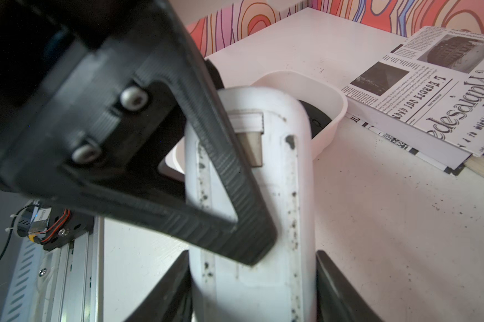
Which one, up or down in the camera frame, makes the tool point straight at the folded black-and-white newspaper near column 431, row 84?

up

side-to-side offset of the folded black-and-white newspaper near column 431, row 84 from fingertips
[m]

right 0.26 m

Distance between end-effector fingertips and the white plastic computer mouse near column 281, row 190 (m)?

roughly 0.05 m

What advance is still needed to bring the fingertips level with the folded black-and-white newspaper near column 431, row 84 (m)?

roughly 0.24 m

